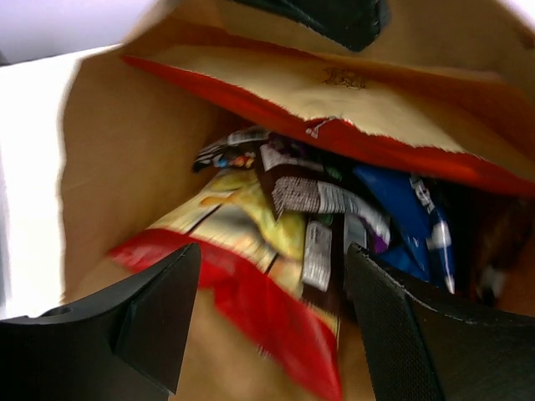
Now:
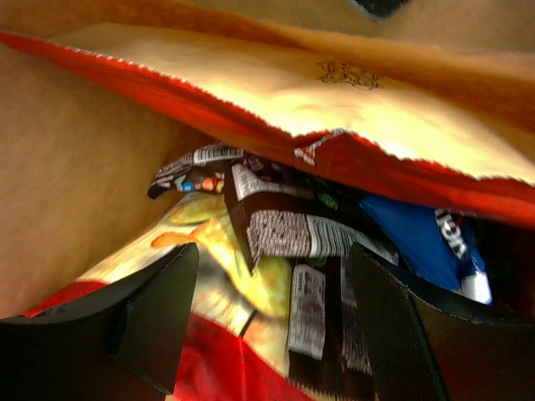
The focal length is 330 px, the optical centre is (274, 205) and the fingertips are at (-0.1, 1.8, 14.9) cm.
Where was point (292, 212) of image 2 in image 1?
[307, 179]
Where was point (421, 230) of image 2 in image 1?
[399, 189]
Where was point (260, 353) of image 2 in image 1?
[281, 285]
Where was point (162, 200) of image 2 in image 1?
[203, 173]
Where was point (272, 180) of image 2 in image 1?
[291, 155]
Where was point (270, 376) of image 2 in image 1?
[288, 301]
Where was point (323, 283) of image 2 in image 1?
[329, 237]
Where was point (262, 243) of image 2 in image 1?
[283, 200]
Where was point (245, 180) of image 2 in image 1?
[271, 156]
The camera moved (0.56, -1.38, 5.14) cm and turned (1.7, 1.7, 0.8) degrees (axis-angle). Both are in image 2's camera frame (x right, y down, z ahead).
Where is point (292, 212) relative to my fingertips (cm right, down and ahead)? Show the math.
Same point in image 1: (307, 179)
Lens distortion: small
Without the rotation = (307, 179) rotated by (-1.7, -1.7, -0.8) degrees = (297, 188)
Disparity in y = 188 - 212 = -24 px
Pixels from centre = 188 - 205 = -17 px
Depth = (focal length · move down - pixels from centre · move ahead) / disparity = (330 · (-1.38) - (-17) · 5.14) / (-24) = (-455.4 - (-87.38)) / (-24) = -368.02 / (-24) = 15.3 cm
Right of the camera = (x - centre x) · depth / focal length = (292 - 274) · 15.3 / 330 = 0.8 cm
Down from the camera = (y - centre y) · depth / focal length = (212 - 205) · 15.3 / 330 = 0.3 cm
Offset = (right, down, depth) - fingertips = (0.8, 0.3, 15.3) - (-0.1, 1.8, 14.9) = (0.9, -1.5, 0.4) cm
Between the fingers? maybe
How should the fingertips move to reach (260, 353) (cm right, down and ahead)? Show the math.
Same point in image 1: (281, 285)
Lens distortion: small
Without the rotation = (281, 285) rotated by (-1.7, -1.7, -0.8) degrees = (272, 295)
Disparity in y = 295 - 353 = -58 px
Pixels from centre = 295 - 205 = 90 px
Depth = (focal length · move down - pixels from centre · move ahead) / disparity = (330 · (-1.38) - 90 · 5.14) / (-58) = (-455.4 - 462.6) / (-58) = -918 / (-58) = 15.8 cm
Right of the camera = (x - centre x) · depth / focal length = (260 - 274) · 15.8 / 330 = -0.7 cm
Down from the camera = (y - centre y) · depth / focal length = (353 - 205) · 15.8 / 330 = 7.1 cm
Offset = (right, down, depth) - fingertips = (-0.7, 7.1, 15.8) - (-0.1, 1.8, 14.9) = (-0.6, 5.3, 0.9) cm
Between the fingers? no
